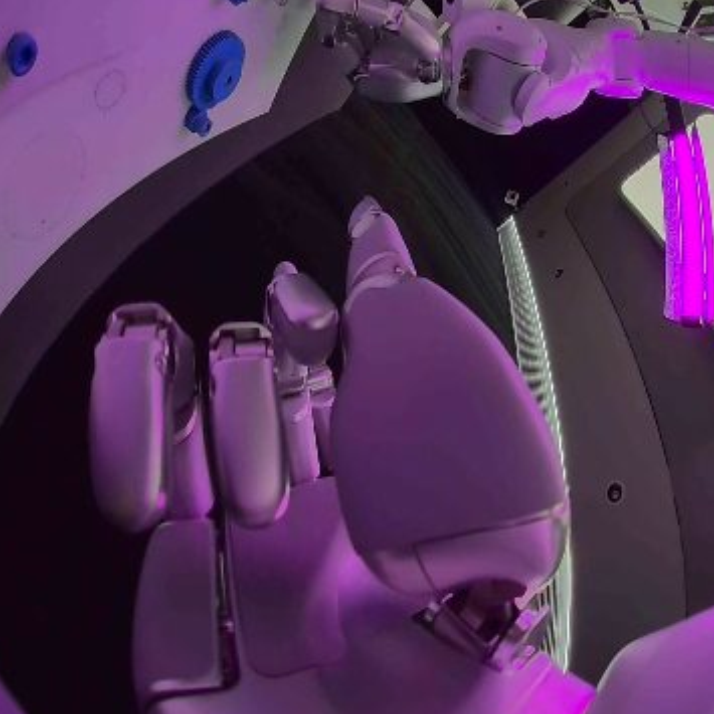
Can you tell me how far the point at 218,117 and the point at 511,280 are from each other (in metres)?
2.707

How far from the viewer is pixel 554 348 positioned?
1.742 meters

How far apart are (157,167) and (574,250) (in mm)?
2695

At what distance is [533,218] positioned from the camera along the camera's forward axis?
2.313 meters

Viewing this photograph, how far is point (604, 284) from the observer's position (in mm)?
1492

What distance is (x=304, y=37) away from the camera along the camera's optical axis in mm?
243

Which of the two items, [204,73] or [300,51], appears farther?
[300,51]

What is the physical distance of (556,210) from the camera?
6.833 feet

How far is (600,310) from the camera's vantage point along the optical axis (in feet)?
4.886

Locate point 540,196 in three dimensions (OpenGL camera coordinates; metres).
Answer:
(2.000, 1.345, -2.305)

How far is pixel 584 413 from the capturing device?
4.561 feet

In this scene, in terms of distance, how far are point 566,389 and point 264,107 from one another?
2084 millimetres

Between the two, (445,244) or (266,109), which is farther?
(445,244)

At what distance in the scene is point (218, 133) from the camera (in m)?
0.245

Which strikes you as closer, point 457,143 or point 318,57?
point 318,57

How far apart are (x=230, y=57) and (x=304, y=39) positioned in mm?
163

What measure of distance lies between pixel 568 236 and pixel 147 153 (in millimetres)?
2816

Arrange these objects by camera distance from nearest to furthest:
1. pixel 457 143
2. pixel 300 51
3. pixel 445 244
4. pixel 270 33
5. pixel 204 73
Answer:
1. pixel 204 73
2. pixel 270 33
3. pixel 300 51
4. pixel 445 244
5. pixel 457 143

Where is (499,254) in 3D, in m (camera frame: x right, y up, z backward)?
(1.493, 0.826, -2.493)

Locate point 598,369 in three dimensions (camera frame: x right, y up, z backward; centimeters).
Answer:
(161.7, -12.0, -139.4)

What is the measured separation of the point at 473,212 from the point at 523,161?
2.572 ft

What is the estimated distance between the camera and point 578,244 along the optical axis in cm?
178.6

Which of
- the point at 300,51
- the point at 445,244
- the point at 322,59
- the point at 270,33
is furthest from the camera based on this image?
the point at 445,244
